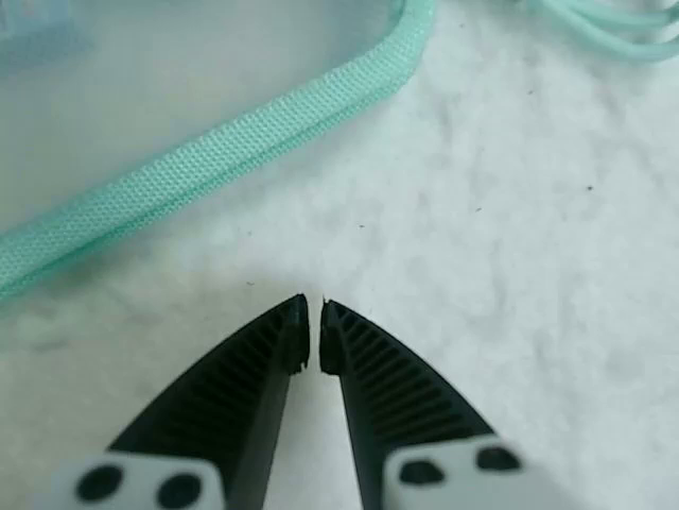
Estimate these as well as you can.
What's the camera depth reading for the point at (651,118)? Tell me briefly.
Answer: Close to 0.16 m.
Distance from the point at (577,114) to the point at (534,435)? Tell me briefly.
Answer: About 0.10 m.
If I'm looking through this camera, how far away is the point at (415,303)? Answer in a sentence.
Answer: The camera is 0.15 m from the point at (415,303).
Looking at this photo, what's the depth of the point at (577,114)? Tell me briefly.
Answer: Around 0.16 m.
Tell me if the point at (171,273) is nearer to the camera than 0.3 m.
Answer: yes
